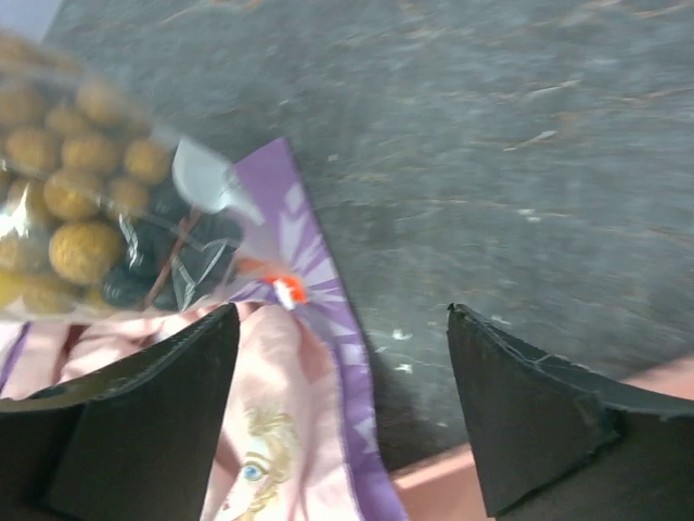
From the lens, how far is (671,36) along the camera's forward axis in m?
0.29

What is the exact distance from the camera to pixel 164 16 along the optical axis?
1.535 feet

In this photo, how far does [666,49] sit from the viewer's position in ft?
0.94

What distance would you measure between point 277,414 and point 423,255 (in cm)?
15.5

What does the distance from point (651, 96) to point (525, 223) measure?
11.8 cm

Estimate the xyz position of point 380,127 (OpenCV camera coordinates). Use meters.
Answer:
(0.028, -0.112, 0.352)

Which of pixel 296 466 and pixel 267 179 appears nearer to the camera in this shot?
pixel 296 466

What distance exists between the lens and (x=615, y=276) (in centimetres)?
27.6

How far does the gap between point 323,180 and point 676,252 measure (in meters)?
0.26

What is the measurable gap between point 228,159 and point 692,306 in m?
0.38

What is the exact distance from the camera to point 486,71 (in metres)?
0.33

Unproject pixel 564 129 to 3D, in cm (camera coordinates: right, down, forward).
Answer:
(15.6, -9.5, 30.1)

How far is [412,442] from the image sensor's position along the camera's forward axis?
11.94 inches

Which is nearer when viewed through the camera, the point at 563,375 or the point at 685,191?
the point at 563,375

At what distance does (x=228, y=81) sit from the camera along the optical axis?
1.375ft

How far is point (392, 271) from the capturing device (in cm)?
32.9

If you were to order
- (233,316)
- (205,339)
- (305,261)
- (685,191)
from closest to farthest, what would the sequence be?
1. (205,339)
2. (233,316)
3. (685,191)
4. (305,261)
